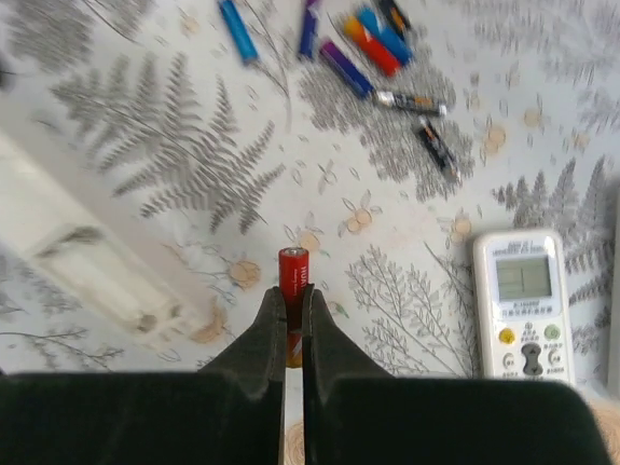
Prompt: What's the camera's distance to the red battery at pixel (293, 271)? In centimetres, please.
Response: 13.5 centimetres

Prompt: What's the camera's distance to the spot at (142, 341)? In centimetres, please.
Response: 15.6 centimetres

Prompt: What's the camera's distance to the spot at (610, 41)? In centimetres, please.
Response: 26.4 centimetres

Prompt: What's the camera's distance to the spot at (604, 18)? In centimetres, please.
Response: 26.4 centimetres

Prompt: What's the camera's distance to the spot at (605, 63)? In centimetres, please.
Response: 26.3 centimetres

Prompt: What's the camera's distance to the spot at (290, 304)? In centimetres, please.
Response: 13.1 centimetres

